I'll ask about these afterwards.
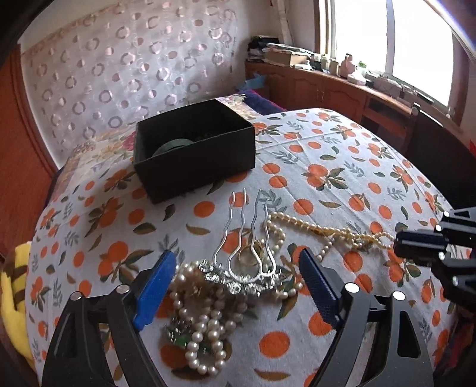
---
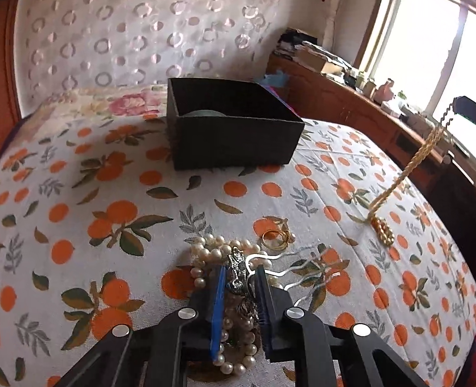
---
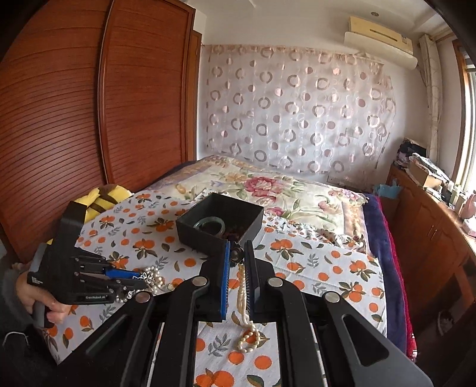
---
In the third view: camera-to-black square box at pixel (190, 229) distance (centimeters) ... 31.0
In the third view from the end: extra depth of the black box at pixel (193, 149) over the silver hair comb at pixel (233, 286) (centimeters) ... 5.2
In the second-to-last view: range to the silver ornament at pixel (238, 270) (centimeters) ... 11.8
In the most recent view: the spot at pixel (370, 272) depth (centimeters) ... 27.8
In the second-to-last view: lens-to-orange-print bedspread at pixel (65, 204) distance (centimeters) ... 14.7
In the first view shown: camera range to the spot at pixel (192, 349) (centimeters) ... 8.8
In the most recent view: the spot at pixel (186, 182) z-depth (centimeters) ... 109.4
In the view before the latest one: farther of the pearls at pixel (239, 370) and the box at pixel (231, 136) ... box
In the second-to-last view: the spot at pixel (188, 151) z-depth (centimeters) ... 19.0
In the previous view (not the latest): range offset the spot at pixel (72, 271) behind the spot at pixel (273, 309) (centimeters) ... 3.4
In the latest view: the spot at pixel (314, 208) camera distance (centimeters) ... 101.7
